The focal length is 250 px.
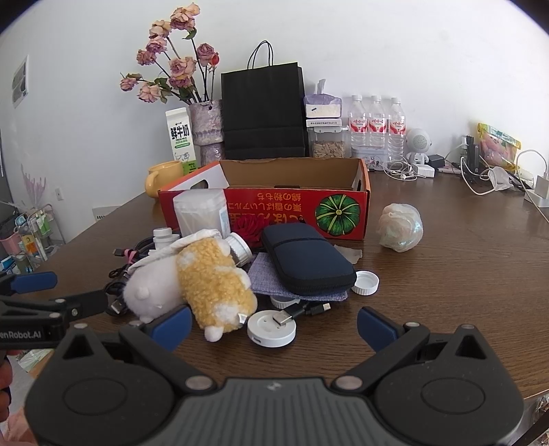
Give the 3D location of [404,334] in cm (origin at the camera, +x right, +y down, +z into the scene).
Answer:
(4.5, 3.0, 7.8)

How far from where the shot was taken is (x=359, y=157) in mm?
666

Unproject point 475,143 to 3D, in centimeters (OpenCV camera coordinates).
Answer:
(69.3, -36.2, 62.4)

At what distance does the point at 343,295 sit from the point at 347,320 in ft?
0.078

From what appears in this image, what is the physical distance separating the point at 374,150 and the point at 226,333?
0.646 meters

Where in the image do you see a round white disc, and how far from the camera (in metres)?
[271, 329], 0.202 metres

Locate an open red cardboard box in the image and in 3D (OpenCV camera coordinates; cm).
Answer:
(295, 209), at (2.7, -5.1, 33.9)

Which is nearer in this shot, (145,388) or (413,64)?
(145,388)

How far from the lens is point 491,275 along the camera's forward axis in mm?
239

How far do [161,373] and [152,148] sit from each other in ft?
3.635

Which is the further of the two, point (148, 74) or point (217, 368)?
point (148, 74)

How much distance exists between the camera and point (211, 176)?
1.754 ft

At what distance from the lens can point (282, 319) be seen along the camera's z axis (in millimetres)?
210

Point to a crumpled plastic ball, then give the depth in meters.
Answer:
[400,226], 0.278 meters

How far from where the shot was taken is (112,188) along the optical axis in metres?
1.096

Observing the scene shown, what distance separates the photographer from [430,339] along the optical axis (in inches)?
2.99

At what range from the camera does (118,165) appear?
1.018 meters

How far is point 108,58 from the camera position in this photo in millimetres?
734

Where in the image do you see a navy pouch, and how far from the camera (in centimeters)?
(305, 261), 23.6 centimeters

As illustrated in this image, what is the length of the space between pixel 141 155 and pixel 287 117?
2.282 feet

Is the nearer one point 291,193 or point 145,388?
point 145,388
